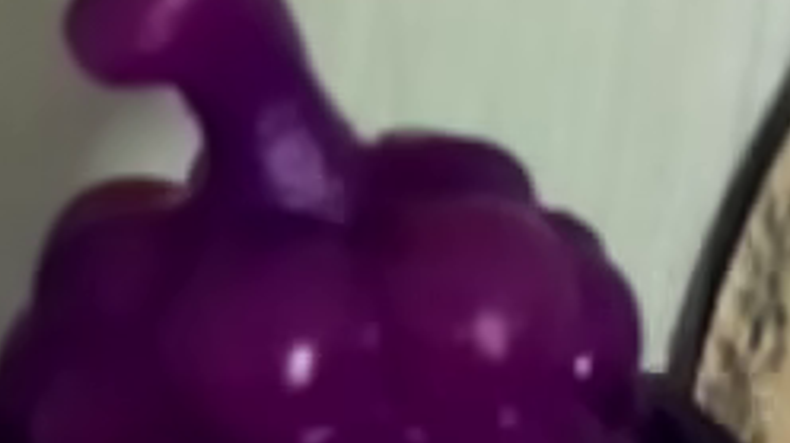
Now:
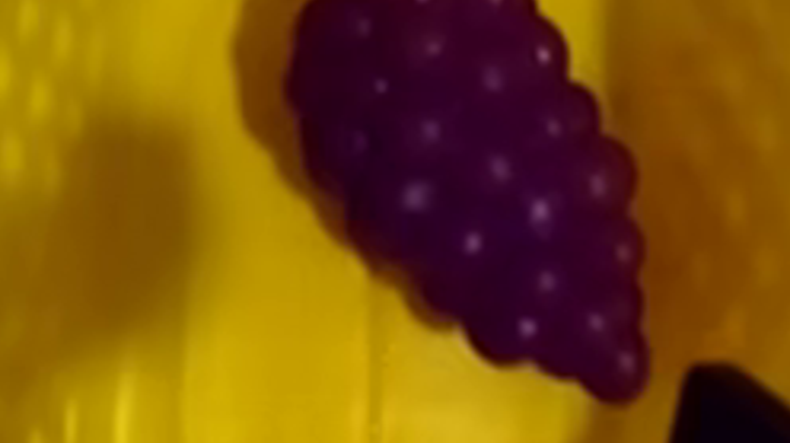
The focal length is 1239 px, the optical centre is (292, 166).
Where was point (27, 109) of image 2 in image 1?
out of view
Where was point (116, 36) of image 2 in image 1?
out of view
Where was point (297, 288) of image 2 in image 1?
out of view
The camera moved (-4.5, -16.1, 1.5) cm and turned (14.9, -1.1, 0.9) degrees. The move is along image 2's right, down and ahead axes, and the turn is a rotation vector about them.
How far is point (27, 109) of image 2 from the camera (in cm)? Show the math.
Match in image 1: out of view, so can't triangulate
Depth by eye ≈ 24.7 cm
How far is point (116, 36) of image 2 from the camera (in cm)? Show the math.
Match in image 1: out of view, so can't triangulate
Depth by eye ≈ 30.1 cm
